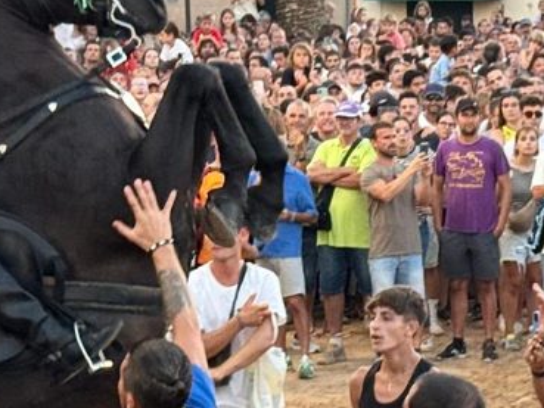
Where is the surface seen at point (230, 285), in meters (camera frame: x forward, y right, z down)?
(10.30, -0.21, 0.42)

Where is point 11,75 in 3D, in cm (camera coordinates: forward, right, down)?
(698, -91, -45)

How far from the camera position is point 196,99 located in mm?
6915

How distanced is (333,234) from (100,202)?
927cm

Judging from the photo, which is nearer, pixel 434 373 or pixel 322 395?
pixel 434 373

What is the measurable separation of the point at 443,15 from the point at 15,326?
3196 cm

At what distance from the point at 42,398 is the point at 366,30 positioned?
73.6 feet

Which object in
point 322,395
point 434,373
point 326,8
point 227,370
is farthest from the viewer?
point 326,8

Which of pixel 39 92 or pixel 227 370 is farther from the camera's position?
pixel 227 370

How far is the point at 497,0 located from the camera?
38.0m

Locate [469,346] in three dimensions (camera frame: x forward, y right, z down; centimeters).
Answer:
(1660, 164, 119)

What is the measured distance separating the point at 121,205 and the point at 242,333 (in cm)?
362

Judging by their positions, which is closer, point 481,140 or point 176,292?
point 176,292

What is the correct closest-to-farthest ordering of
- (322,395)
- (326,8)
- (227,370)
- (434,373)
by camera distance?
(434,373) → (227,370) → (322,395) → (326,8)

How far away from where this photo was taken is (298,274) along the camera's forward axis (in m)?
15.6

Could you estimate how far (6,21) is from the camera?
704cm

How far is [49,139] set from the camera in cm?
686

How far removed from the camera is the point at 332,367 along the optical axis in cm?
1609

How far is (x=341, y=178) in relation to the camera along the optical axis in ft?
51.5

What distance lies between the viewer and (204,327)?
10268 millimetres

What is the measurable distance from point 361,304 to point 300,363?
1.79 m

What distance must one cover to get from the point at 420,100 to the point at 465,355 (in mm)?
3899

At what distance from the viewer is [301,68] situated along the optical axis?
73.5 feet
